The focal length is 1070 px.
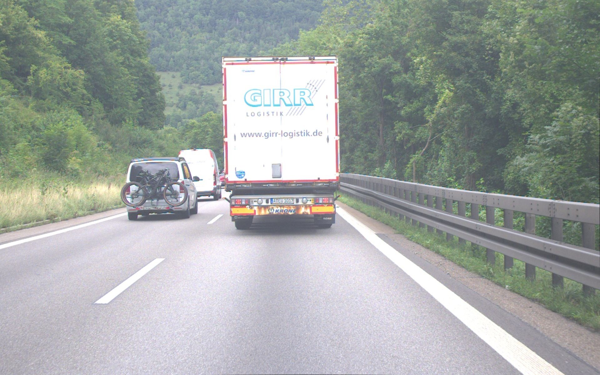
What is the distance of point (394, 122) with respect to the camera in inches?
2732

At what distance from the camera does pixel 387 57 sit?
60518 mm

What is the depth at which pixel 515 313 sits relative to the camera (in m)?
11.3

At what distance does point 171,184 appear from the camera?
1241 inches

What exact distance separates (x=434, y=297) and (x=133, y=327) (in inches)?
160

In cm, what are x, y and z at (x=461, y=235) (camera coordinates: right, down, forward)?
(268, 84, 1760)

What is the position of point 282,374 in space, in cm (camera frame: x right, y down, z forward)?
(-11, 138, 780)

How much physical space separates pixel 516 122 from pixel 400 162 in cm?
1907

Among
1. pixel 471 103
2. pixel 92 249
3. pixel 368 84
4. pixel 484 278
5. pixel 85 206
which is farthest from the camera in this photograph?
pixel 368 84

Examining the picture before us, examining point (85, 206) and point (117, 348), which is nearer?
point (117, 348)

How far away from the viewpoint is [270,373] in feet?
26.0

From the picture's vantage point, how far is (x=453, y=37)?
43.1m

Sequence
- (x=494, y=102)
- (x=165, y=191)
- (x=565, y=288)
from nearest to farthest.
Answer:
(x=565, y=288) < (x=165, y=191) < (x=494, y=102)

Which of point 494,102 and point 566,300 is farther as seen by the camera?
point 494,102

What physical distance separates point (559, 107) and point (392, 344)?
81.5 ft

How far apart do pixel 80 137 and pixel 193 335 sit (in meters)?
50.7

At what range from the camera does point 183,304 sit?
1189 cm

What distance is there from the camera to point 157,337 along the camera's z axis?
9.56 metres

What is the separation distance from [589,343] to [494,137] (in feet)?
111

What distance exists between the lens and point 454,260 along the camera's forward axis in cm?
1782

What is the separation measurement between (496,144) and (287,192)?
59.9 feet

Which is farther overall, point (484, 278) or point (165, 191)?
point (165, 191)

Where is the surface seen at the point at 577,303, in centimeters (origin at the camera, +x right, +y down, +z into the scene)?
(301, 129, 1155)
